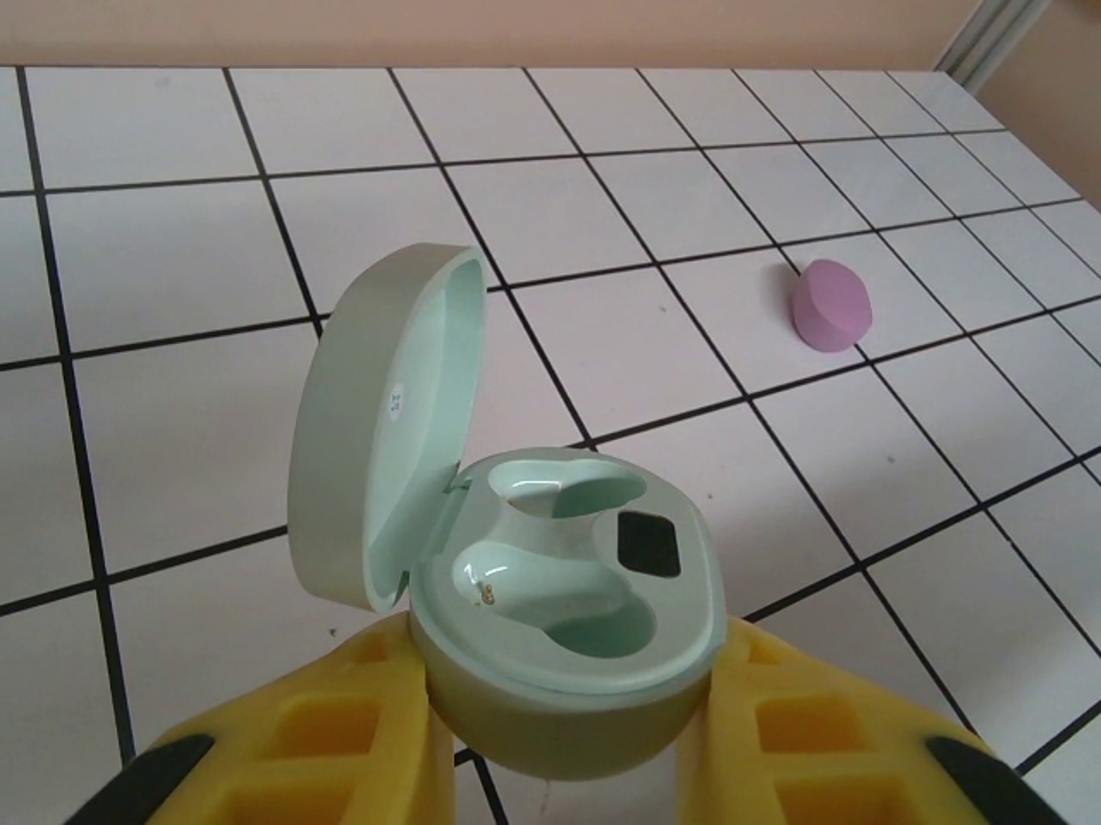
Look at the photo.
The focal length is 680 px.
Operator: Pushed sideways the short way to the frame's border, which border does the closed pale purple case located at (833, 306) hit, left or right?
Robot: right
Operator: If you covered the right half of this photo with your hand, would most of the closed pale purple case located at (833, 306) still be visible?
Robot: no
